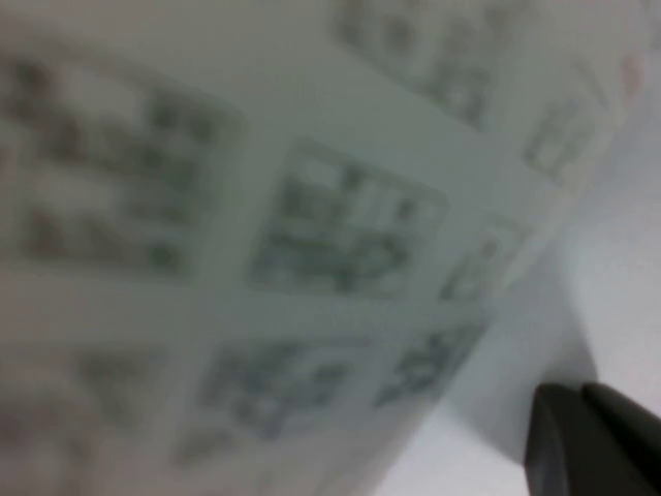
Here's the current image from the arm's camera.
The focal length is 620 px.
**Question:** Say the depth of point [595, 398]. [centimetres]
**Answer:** ~10.7 cm

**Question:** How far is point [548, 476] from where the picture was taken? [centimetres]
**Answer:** ~10.4 cm

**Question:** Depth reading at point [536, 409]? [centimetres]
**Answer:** ~11.5 cm

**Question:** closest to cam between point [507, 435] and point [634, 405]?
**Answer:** Point [634, 405]

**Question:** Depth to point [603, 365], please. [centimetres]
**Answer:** ~12.2 cm

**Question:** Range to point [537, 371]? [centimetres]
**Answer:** ~12.3 cm

